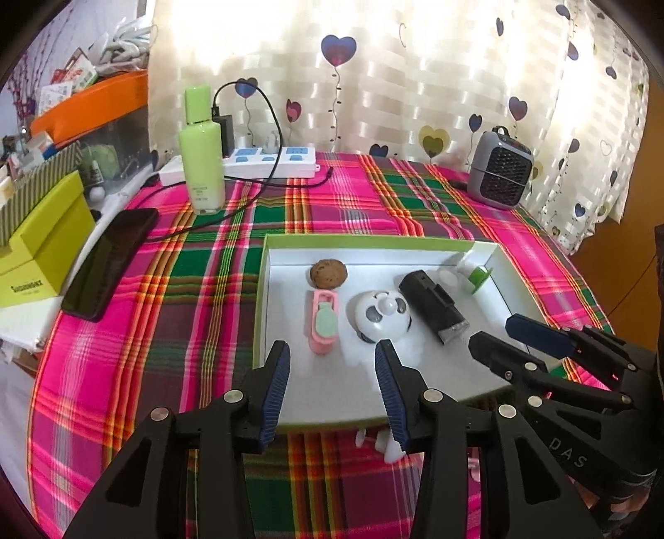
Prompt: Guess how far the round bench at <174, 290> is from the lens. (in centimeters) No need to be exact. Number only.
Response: 20

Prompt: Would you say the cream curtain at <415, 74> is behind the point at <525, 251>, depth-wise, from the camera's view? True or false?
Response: true

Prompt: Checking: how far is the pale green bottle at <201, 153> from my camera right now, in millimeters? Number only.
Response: 220

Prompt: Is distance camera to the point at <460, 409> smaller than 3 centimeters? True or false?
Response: false

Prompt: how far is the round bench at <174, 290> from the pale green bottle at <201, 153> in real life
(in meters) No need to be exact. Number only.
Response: 0.15

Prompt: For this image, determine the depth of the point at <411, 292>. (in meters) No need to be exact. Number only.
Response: 0.20

